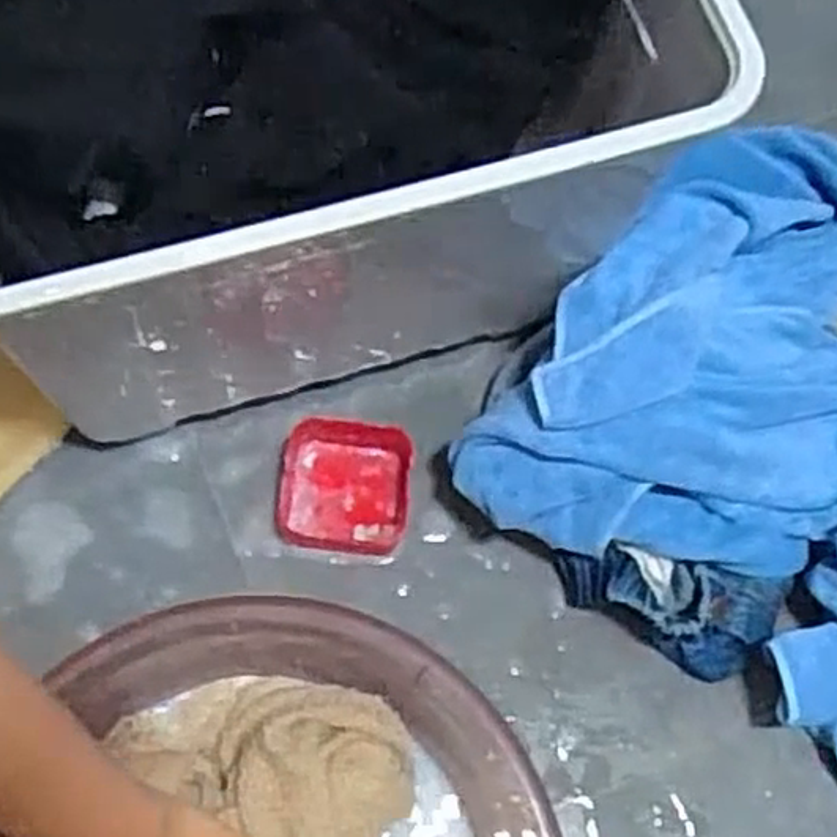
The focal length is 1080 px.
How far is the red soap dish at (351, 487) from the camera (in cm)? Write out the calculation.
Edge pixels: (343, 419), (343, 554)
Physical size ≈ 9.8 cm
Size in pixels = 554 - 419 = 135 px
Distance = focal length · physical size / size in pixels = 1080 · 9.8 / 135 = 78.4 cm
